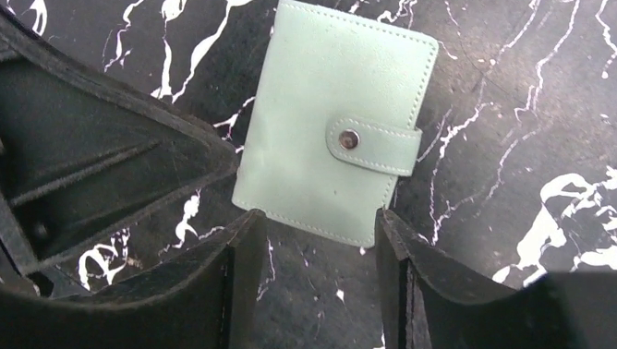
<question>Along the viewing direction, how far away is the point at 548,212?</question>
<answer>18 centimeters</answer>
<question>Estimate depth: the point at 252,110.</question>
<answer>20 centimeters</answer>
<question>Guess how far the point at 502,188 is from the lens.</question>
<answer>18 centimeters</answer>
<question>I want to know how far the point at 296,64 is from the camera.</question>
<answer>19 centimeters</answer>
